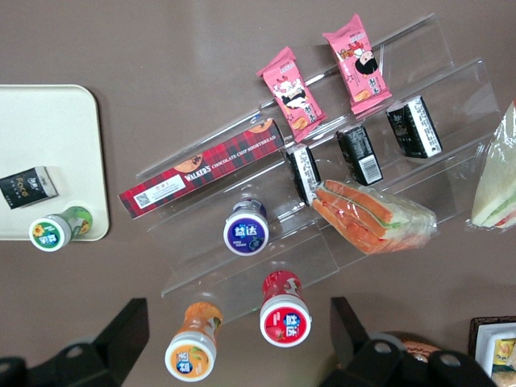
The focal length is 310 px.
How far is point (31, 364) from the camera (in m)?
0.614
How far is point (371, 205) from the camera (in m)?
0.294
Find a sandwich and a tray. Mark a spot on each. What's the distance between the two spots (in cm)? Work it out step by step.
Sandwich: at (380, 222), depth ≈ 27.9 cm
Tray: at (49, 121), depth ≈ 51.4 cm
Offset in the image plane ≈ 48.4 cm
Depth offset = 51.4 − 27.9 = 23.5 cm
Total distance = √(offset in the image plane² + depth offset²) = √(48.4² + 23.5²) = 53.8 cm
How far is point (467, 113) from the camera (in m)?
0.501
